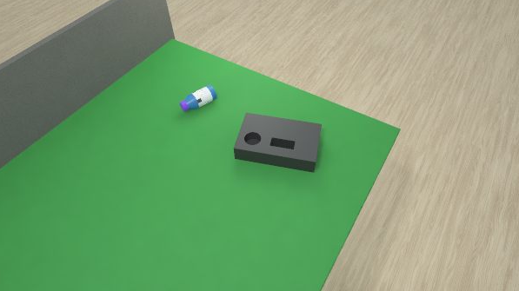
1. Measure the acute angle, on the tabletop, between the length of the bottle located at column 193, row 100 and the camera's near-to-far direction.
54°.
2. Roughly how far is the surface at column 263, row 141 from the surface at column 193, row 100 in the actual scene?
257 mm.
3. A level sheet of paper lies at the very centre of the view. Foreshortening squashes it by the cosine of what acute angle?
39°.
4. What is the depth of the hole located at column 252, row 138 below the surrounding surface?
28 mm.
